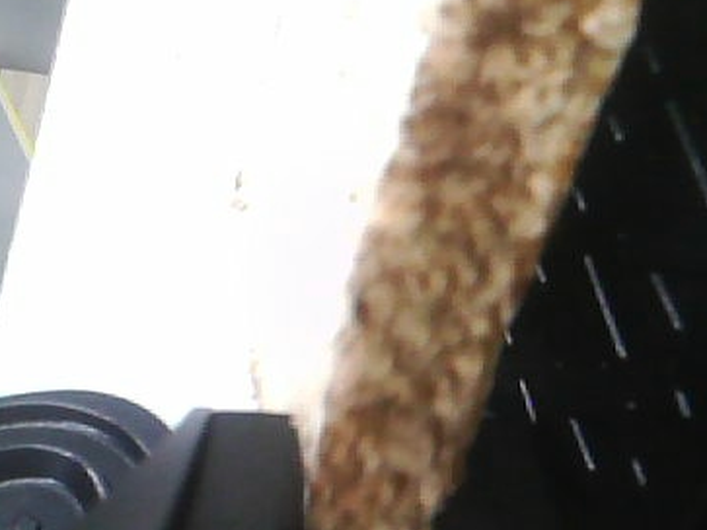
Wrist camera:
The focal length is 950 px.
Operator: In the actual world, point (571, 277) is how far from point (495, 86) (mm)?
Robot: 77 mm
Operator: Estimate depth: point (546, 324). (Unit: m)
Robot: 0.158 m
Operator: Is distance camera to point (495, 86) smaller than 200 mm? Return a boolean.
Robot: True
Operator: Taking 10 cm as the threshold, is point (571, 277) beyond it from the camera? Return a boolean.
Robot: True
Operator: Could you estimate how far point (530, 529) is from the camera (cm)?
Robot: 9.1 cm
